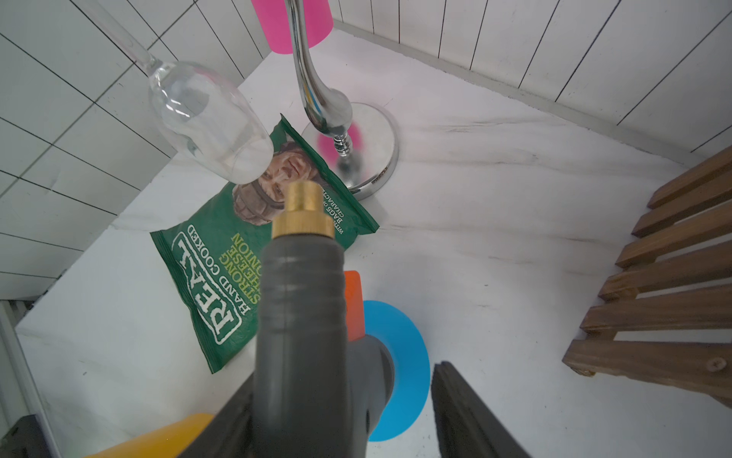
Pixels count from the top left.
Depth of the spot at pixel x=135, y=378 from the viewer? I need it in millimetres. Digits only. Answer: 333
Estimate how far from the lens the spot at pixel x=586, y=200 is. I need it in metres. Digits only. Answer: 0.291
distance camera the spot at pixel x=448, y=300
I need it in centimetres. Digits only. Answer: 28.6
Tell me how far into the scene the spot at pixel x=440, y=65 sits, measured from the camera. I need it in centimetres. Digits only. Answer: 41.0
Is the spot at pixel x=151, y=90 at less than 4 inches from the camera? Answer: No
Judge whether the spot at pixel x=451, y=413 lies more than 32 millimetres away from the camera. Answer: Yes
